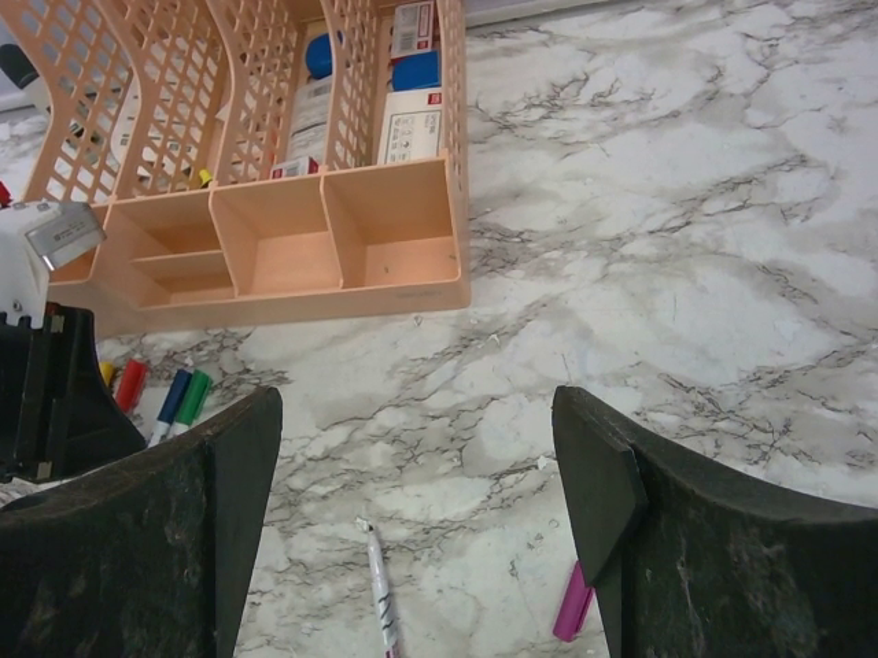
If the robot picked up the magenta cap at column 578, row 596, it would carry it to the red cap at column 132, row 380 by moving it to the left in the frame.
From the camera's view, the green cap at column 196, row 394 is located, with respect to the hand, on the left.
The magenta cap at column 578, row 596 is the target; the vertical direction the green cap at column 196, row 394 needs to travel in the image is down.
